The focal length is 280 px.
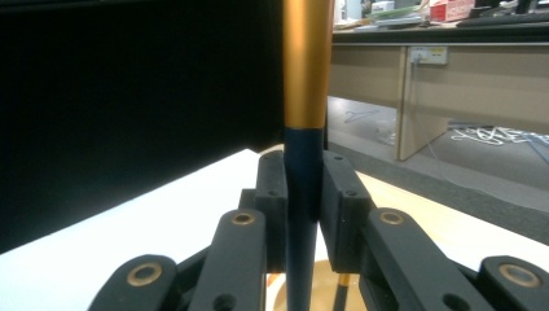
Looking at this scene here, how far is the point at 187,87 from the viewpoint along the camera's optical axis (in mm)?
627

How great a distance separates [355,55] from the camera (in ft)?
5.593

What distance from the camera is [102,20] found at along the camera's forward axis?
1.612 feet

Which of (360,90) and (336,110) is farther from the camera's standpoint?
(336,110)

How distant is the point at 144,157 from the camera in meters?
0.618

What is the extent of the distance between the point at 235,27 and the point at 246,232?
0.670 m

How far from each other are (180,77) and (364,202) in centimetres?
61.2

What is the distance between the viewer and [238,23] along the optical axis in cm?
65.0

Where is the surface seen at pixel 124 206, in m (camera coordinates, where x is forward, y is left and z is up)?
(0.468, 0.248, -0.084)

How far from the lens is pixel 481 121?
1.332 metres

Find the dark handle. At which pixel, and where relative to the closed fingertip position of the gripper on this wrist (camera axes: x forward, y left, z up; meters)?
(302, 195), offset (-0.021, 0.000, -0.004)

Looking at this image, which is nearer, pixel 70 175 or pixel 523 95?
pixel 70 175

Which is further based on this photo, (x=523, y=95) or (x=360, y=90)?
(x=360, y=90)

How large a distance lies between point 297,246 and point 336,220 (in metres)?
0.028

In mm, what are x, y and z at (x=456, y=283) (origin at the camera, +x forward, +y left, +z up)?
(49, -32, -22)

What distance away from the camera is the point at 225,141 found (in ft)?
2.412

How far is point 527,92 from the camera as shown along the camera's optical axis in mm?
1165

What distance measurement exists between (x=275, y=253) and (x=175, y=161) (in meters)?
0.632
